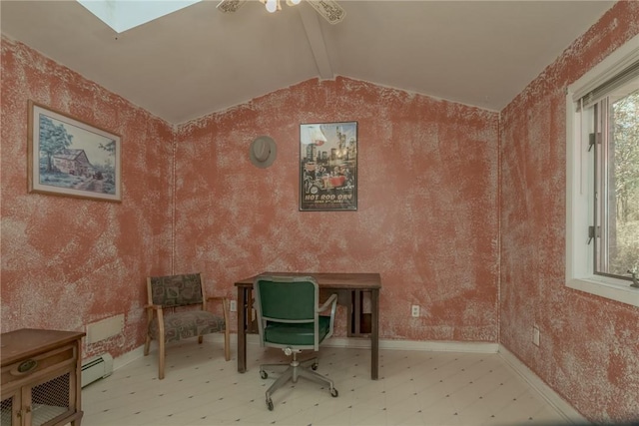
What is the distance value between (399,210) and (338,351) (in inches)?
62.1

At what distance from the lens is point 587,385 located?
2.08 m

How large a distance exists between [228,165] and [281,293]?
1.93 meters

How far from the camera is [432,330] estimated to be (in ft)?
11.8

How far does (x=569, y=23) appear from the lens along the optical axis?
2.12 m

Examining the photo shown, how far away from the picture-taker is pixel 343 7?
2.44 meters

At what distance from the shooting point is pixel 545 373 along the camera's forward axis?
8.38 feet

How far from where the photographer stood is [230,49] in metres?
2.88

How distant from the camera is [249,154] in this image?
3891mm

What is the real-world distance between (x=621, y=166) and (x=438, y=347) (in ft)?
7.60

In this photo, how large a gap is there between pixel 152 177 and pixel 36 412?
2296 millimetres

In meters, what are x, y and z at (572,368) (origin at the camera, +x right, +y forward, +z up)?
(1.61, 2.23, -0.99)

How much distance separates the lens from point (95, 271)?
9.50 feet

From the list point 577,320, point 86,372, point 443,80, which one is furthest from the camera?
point 443,80

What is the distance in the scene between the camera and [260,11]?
2490 millimetres

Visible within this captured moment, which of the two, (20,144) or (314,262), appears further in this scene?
(314,262)

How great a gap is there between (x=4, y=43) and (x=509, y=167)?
3.95 meters

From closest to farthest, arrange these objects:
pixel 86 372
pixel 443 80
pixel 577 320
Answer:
pixel 577 320
pixel 86 372
pixel 443 80

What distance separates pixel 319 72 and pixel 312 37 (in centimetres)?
78

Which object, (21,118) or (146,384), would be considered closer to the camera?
(21,118)

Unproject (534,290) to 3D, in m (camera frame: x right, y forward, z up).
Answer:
(1.70, 2.77, -0.61)

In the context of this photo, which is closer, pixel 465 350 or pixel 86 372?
pixel 86 372

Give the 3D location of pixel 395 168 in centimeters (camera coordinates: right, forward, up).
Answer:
(80, 368, 47)
